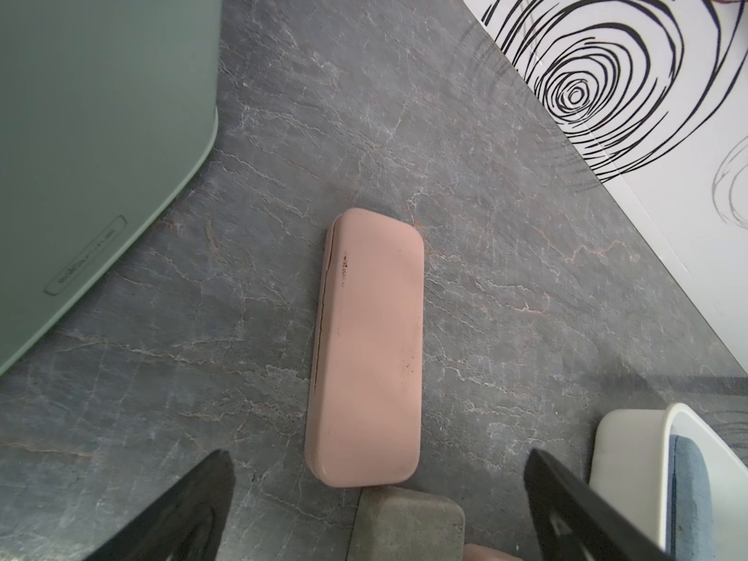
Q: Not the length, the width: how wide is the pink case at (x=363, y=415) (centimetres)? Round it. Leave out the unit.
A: 7
